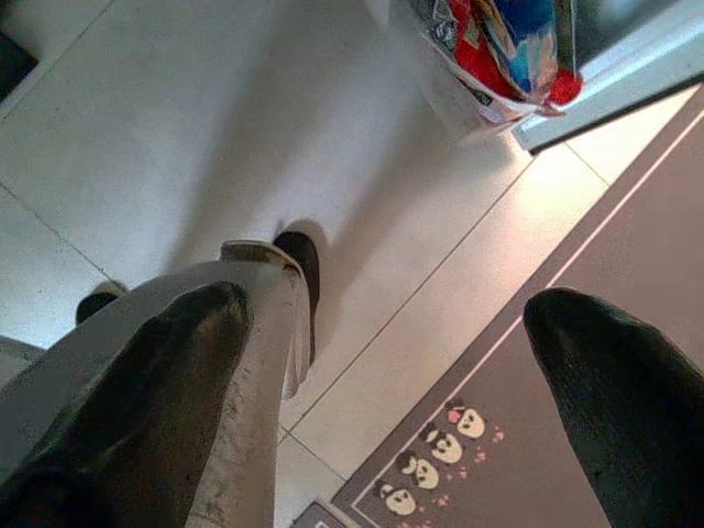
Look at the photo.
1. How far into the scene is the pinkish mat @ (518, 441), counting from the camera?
63.9 cm, roughly.
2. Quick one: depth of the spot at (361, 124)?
I'd estimate 59.9 cm.
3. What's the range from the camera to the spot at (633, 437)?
6.8 cm from the camera.
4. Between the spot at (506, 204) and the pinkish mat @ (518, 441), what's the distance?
Roughly 34.2 cm in a straight line.
